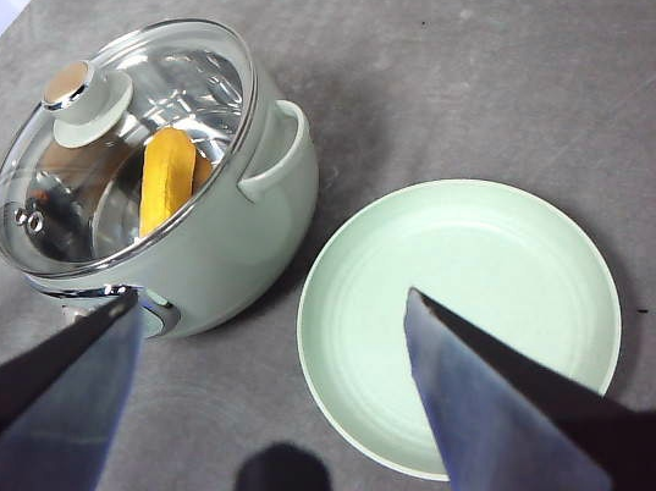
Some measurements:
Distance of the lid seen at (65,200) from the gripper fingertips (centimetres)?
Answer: 37.2 cm.
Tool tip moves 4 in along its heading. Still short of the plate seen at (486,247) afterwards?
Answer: Yes.
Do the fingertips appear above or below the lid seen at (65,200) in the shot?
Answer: Below.
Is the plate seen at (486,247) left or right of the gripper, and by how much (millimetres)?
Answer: Right by 147 mm.
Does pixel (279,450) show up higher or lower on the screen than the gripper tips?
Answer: Lower.
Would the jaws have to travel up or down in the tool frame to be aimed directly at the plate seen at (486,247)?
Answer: Down.
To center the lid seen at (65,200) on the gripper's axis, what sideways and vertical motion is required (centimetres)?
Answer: Left by 17.4 cm / down by 9.8 cm.
